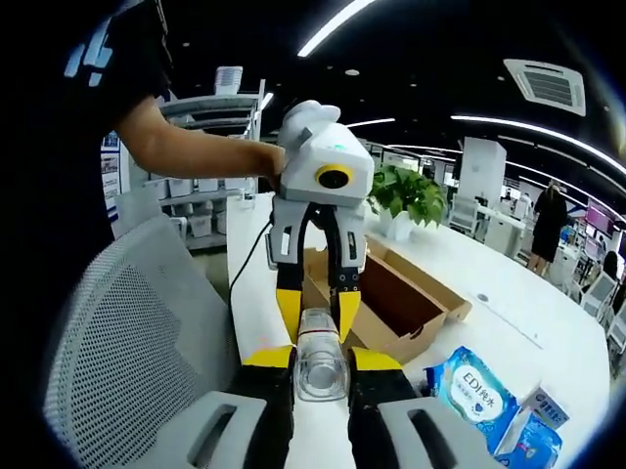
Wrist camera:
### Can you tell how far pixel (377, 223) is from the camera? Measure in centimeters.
About 101.0 cm

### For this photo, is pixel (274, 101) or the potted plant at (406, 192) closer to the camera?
The potted plant at (406, 192)

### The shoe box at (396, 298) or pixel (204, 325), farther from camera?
The shoe box at (396, 298)

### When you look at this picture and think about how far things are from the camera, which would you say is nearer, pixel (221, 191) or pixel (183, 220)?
Pixel (183, 220)

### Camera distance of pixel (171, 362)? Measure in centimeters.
About 14.8 cm

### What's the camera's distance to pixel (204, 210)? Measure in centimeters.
About 251.3 cm

